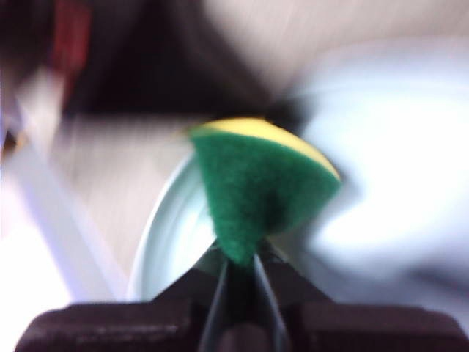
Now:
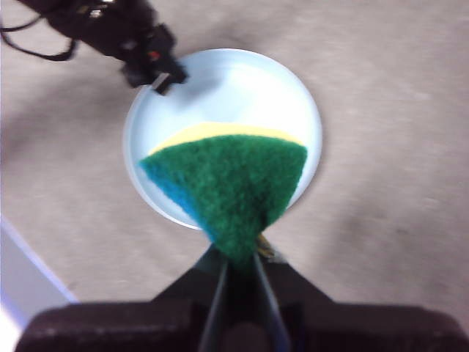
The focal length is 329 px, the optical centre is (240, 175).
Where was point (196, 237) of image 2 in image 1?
hidden
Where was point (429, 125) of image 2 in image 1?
out of view
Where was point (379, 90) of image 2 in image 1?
out of view
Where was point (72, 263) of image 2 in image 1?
hidden
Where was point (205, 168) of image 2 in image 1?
moved
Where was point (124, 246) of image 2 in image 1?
hidden
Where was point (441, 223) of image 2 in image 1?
out of view
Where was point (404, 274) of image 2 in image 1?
out of view
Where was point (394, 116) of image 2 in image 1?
out of view
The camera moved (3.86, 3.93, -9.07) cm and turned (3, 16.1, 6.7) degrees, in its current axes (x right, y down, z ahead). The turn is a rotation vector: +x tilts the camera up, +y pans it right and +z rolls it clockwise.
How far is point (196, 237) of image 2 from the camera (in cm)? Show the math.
Same point in image 1: hidden, so can't triangulate
Depth by eye ~ 33.8 cm
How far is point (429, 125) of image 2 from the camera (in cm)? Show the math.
Same point in image 1: out of view, so can't triangulate
Depth by eye ~ 37.2 cm
